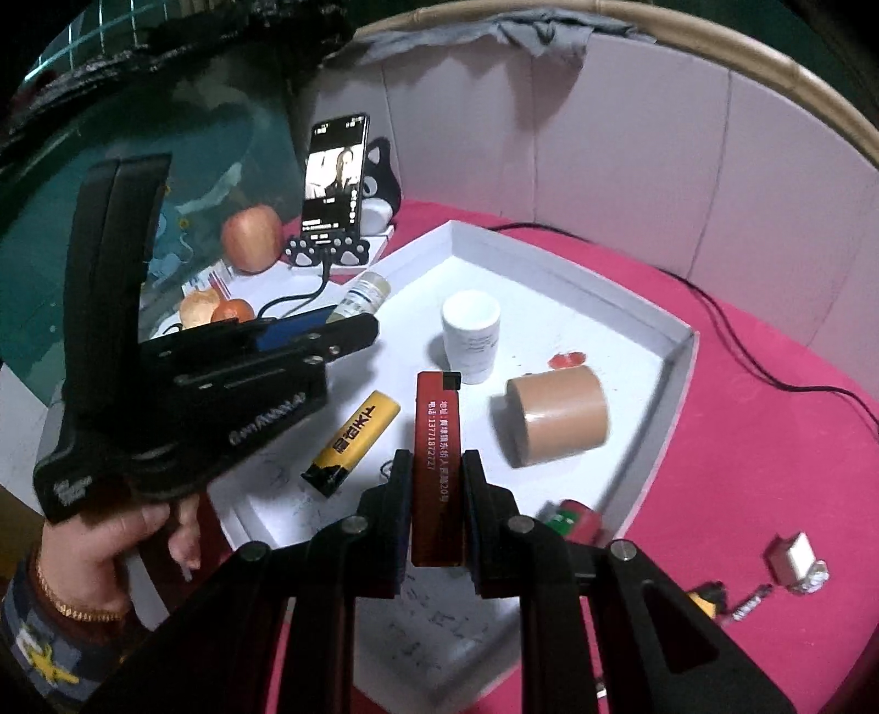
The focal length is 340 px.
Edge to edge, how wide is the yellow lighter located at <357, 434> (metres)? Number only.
0.023
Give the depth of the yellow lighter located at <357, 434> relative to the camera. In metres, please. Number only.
0.206
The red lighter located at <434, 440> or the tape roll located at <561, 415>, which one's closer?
red lighter
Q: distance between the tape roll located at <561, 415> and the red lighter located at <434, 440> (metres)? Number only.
0.078
